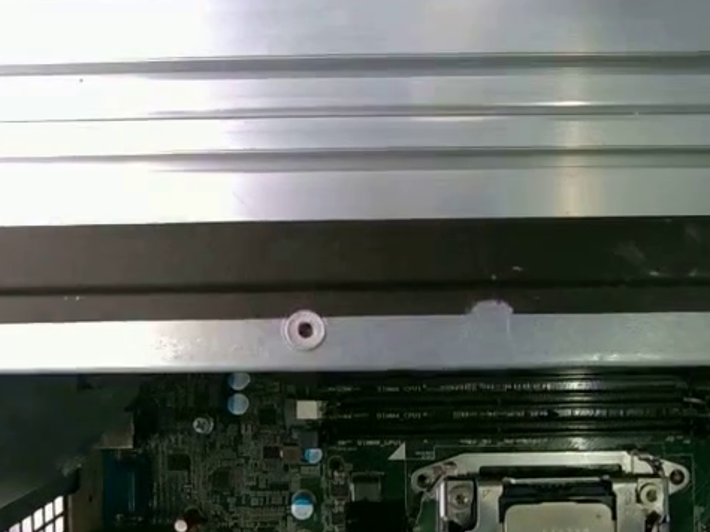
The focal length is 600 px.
Input: From where this photo was taken, how far away is pixel [166, 181]?
Output: approx. 24.7 cm
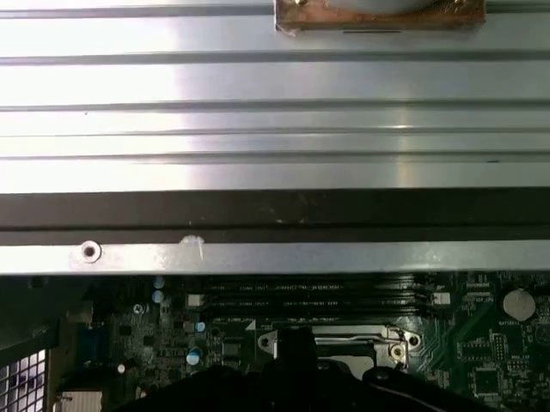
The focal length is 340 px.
Input: From where this photo was taken, how far away is pixel [410, 42]?
Output: approx. 26.3 cm
